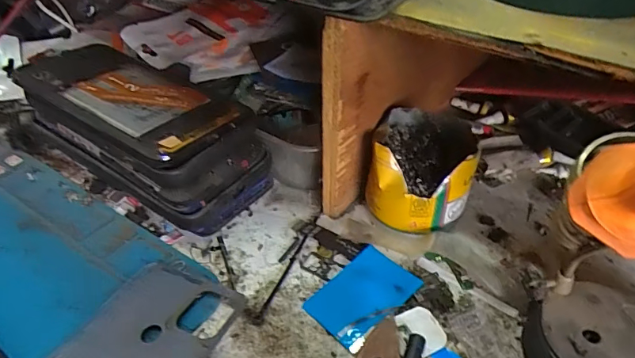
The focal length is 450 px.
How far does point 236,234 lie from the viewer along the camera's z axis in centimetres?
29.2

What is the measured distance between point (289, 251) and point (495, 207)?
0.479 ft

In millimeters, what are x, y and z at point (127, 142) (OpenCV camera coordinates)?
(-110, -21, 260)

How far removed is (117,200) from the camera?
31.5cm

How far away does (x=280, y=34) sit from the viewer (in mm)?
380

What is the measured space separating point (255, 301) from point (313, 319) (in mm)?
35

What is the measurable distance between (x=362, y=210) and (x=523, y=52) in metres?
0.16

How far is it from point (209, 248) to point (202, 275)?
0.086ft

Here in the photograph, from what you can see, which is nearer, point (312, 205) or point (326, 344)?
point (326, 344)

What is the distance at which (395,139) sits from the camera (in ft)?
0.95

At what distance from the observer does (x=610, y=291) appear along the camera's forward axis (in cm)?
22.3

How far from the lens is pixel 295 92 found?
1.023 ft

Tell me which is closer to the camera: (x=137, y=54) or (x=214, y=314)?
(x=214, y=314)

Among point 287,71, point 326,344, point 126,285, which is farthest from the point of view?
point 287,71

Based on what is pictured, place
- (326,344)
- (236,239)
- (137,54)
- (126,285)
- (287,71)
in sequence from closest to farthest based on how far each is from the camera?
(326,344)
(126,285)
(236,239)
(287,71)
(137,54)

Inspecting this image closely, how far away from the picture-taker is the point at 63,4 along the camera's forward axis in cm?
45.8

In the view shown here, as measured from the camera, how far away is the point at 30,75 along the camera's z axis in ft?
1.00

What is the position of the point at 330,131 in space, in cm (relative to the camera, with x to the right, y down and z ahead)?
(0.8, -2.8, 26.1)

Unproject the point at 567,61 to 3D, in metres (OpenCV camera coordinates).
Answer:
(0.095, -0.045, 0.170)

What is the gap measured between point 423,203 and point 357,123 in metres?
0.06

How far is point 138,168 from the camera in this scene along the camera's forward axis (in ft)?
0.87

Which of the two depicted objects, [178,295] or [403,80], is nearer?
[178,295]

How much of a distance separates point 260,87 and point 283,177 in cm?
6.9
